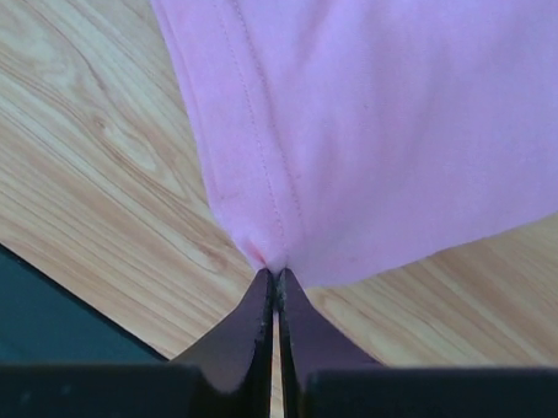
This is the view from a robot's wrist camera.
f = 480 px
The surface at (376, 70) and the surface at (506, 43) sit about 4.5 cm from each other.
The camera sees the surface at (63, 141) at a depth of 18.7 cm.
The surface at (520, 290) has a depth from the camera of 20.2 cm.
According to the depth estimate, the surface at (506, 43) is 16.1 cm from the camera.
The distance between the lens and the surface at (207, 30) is 16.4 cm.
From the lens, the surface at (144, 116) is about 18.2 cm away.
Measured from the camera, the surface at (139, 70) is 17.5 cm away.
